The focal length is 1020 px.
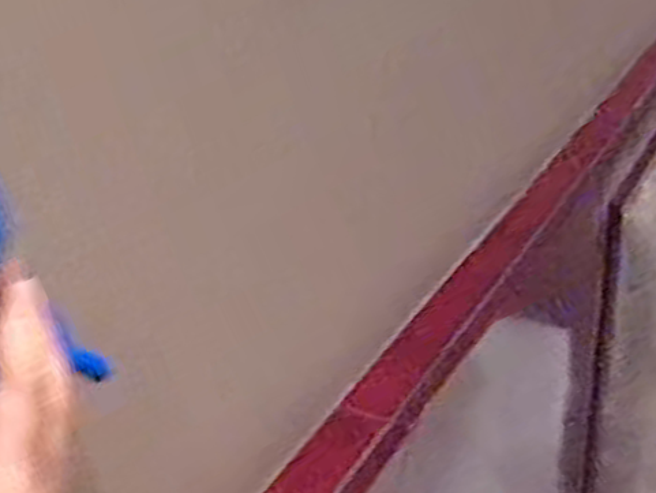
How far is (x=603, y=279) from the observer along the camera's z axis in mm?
1156

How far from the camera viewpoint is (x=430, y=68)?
1.056m

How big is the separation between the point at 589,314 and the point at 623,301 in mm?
41

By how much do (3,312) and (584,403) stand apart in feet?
3.509

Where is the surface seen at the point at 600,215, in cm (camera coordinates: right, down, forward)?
(28.3, -3.2, 110.5)

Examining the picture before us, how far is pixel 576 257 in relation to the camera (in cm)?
114.3

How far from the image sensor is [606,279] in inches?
45.50

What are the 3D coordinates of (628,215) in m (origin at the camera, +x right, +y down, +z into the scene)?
(0.331, -0.034, 1.175)

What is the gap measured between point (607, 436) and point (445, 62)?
59.0cm

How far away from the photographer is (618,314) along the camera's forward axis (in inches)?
47.66

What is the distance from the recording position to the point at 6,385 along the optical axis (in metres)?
0.322

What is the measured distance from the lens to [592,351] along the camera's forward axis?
1238mm

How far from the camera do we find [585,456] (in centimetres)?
135.5

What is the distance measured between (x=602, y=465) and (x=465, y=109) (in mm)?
584

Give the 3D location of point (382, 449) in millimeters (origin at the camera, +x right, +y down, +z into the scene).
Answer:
(31, 118, 594)

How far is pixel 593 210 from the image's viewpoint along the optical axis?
1100mm
